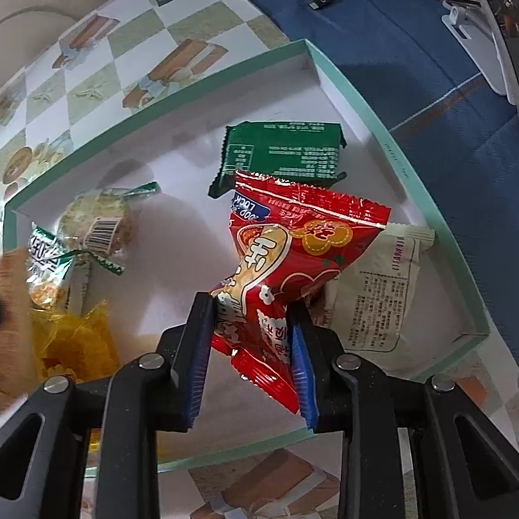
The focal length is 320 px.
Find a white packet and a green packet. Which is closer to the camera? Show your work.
White packet: at (379, 298), depth ≈ 15.3 cm
Green packet: at (281, 156), depth ≈ 18.3 cm
Depths: 15.3 < 18.3
Closer to the camera: white packet
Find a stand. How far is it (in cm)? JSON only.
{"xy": [478, 44], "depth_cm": 20.6}
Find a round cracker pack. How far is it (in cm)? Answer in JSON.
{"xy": [97, 223], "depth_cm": 18.6}
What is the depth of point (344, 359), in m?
0.078
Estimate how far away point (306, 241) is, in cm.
10.5
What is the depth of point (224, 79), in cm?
21.9
